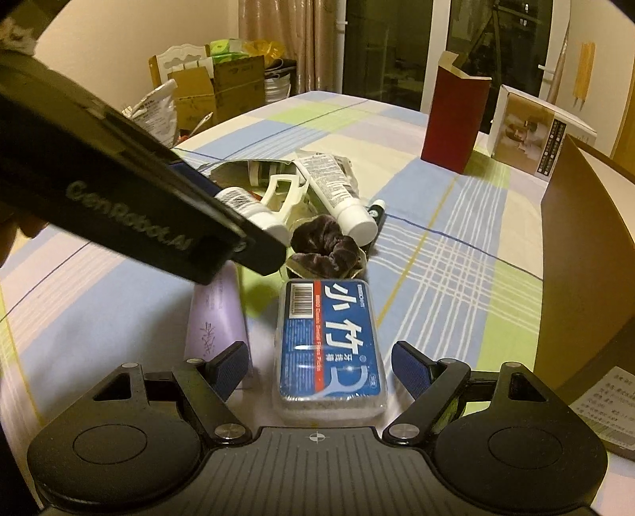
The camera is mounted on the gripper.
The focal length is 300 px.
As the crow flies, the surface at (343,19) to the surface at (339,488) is 1.974m.
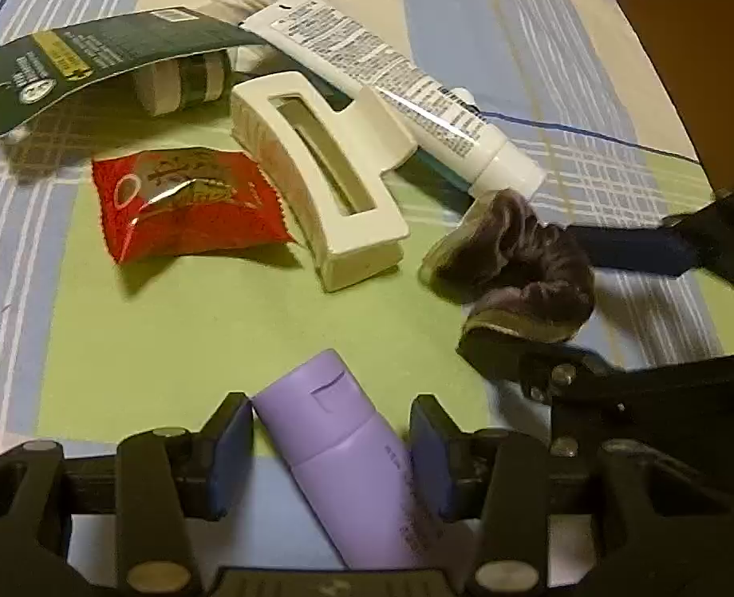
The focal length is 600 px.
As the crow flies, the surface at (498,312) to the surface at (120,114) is 0.167m.
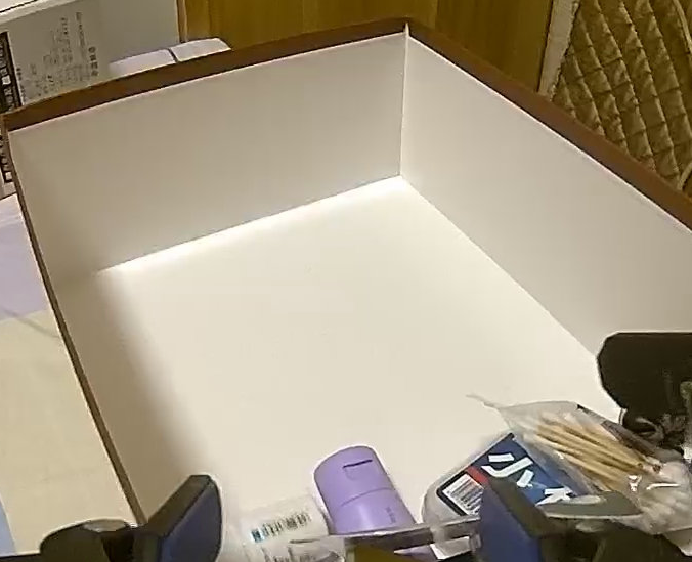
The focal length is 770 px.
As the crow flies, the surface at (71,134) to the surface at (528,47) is 0.748m.
